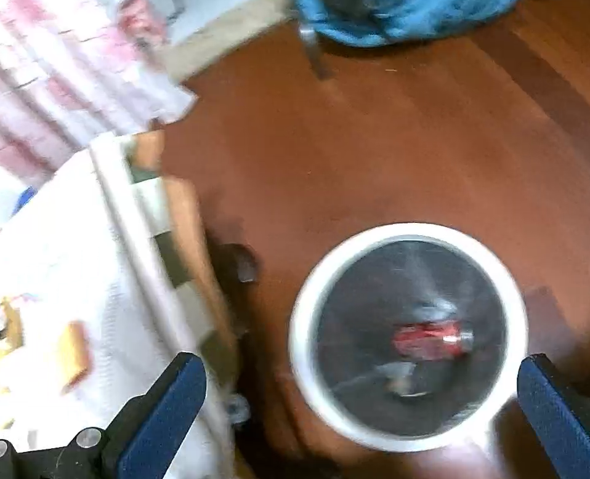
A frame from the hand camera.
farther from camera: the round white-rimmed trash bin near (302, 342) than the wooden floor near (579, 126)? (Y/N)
N
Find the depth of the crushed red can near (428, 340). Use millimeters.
506 millimetres or so.
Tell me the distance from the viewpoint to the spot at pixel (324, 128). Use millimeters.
Somewhere near 857 millimetres.
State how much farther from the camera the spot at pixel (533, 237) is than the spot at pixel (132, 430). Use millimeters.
Roughly 515 millimetres.
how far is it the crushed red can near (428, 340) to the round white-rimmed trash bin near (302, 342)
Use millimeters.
approx 207 millimetres
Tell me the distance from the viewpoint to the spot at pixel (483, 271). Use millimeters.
I'd say 366 millimetres.
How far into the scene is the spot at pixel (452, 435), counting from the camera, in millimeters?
About 313 millimetres from the camera.
